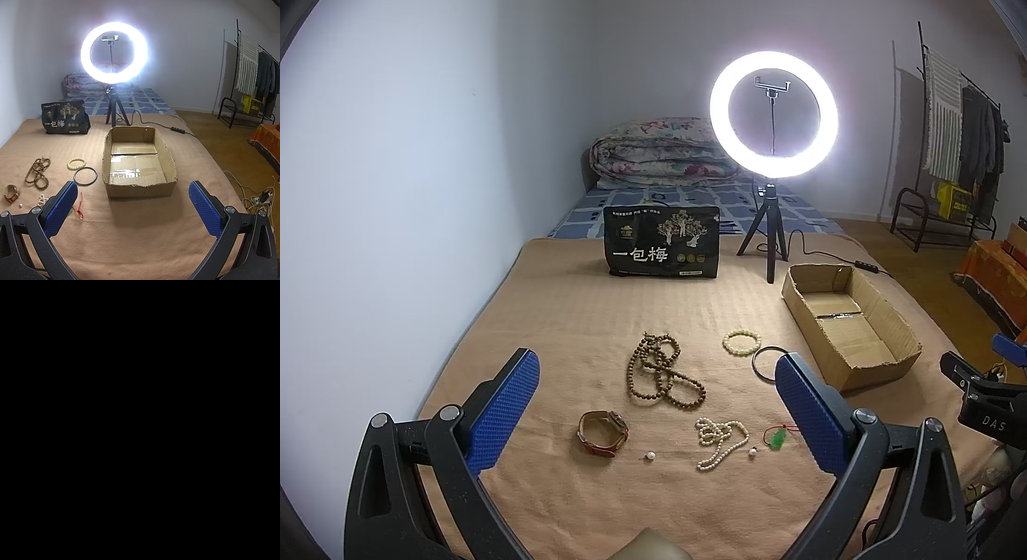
In this image, the depth of the cardboard box at <139, 164> is roughly 40 cm.
The camera sees the spot at pixel <35, 108> at a depth of 72 cm.
The real-world distance between the cardboard box at <139, 164> and the spot at pixel <155, 46> is approximately 164 cm.
The image puts the spot at pixel <155, 46> at a depth of 140 cm.
The distance between the lens and the spot at pixel <232, 118> is 148 cm.
Ranking the spot at pixel <60, 61> and the spot at pixel <165, 139> by depth, the farther comes out as the spot at pixel <60, 61>.
The image puts the spot at pixel <183, 227> at a depth of 24 cm.
The real-world distance between the spot at pixel <232, 118> and the spot at pixel <183, 227> is approximately 178 cm.
